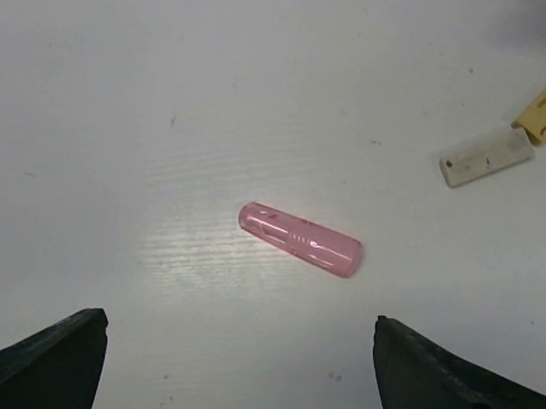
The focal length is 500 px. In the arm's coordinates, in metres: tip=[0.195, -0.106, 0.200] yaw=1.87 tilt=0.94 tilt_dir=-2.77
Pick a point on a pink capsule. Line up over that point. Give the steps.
Pink capsule: pixel (316, 245)
Going straight down, the gripper lands at: (279, 310)
Gap right in the picture ≈ 0.025 m
Gap up in the picture ≈ 0.043 m
Picture right, in the arm's axes = (cos(yaw), sin(yaw)) = (cos(1.87), sin(1.87)) = (-0.295, 0.956)
Picture up, in the arm's axes = (-sin(yaw), cos(yaw)) = (-0.956, -0.295)
Move = gap right × picture right + gap up × picture up = 0.025 × (-0.295, 0.956) + 0.043 × (-0.956, -0.295) = (-0.048, 0.011) m
Goal = tip + move = (0.195, -0.106) + (-0.048, 0.011) = (0.147, -0.095) m
Length of the move = √((-0.048)² + 0.011²) = 0.049 m
Lined up already (within 0.02 m)? 0.049 ≥ 0.02, so no
